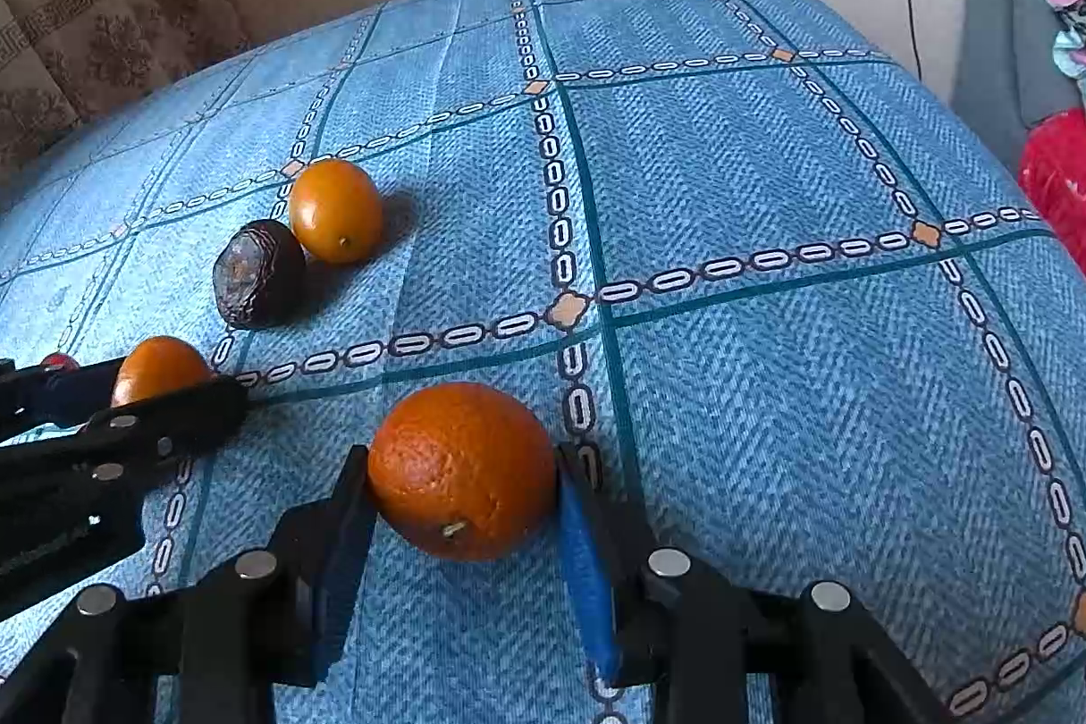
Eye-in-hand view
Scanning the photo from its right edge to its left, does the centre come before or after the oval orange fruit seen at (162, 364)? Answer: before
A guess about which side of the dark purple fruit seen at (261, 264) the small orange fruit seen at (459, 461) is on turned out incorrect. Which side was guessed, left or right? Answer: left
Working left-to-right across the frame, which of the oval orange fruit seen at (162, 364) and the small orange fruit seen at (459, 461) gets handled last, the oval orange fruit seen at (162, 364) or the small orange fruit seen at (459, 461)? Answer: the small orange fruit
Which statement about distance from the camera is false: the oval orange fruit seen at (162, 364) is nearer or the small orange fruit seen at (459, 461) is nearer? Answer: the oval orange fruit is nearer
